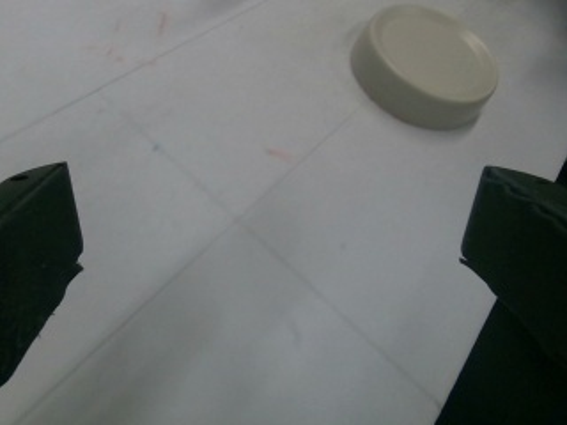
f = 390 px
[INFO] spatial distance the spot at pixel column 434, row 108 to the lid @ column 426, row 64 (m): 0.028
[INFO] the spot at pixel column 387, row 347 distance to camera (m): 0.156
[INFO] the lid @ column 426, row 64 camera distance (m): 0.223
[INFO] depth at the spot at pixel column 401, row 61 (m): 0.218
